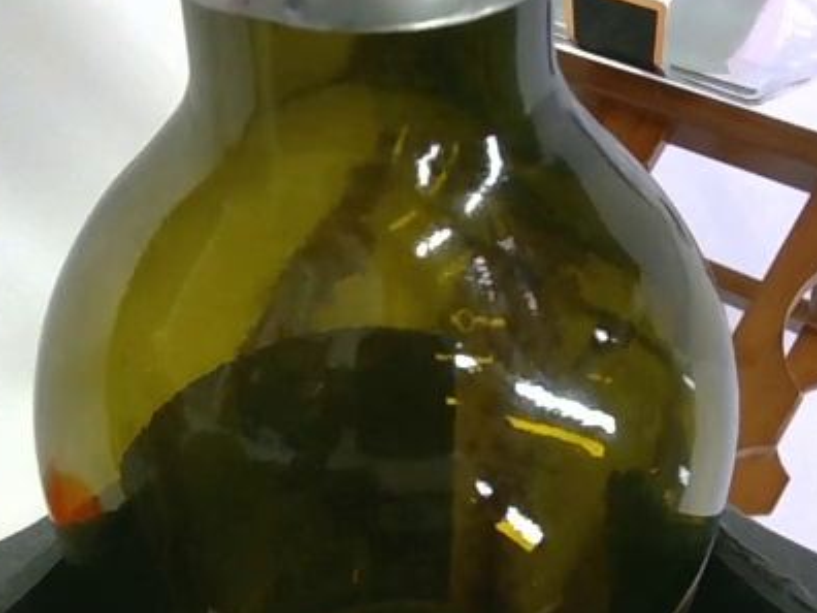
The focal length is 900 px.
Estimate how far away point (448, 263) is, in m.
0.065
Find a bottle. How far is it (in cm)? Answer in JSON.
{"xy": [386, 413], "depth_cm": 6.5}
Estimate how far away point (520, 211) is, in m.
0.066
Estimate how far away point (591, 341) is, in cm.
6.8
